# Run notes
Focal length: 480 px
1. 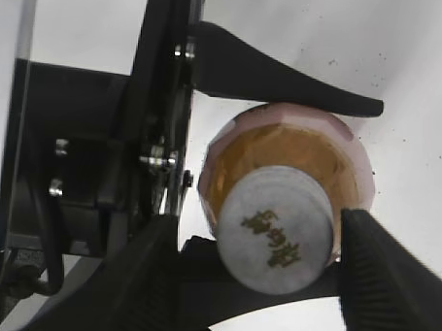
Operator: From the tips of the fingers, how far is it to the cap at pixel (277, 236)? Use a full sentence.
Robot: The gap from the gripper tips to the cap at pixel (277, 236) is around 1.4 cm.
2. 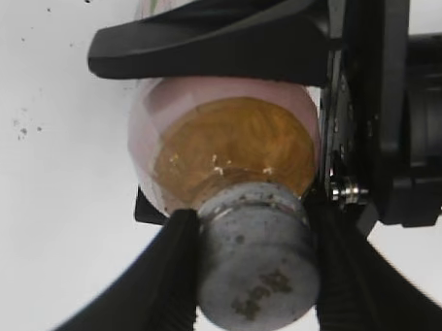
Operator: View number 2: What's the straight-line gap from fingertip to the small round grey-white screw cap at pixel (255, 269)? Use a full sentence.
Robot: The distance from the fingertips to the small round grey-white screw cap at pixel (255, 269) is 1.9 cm.
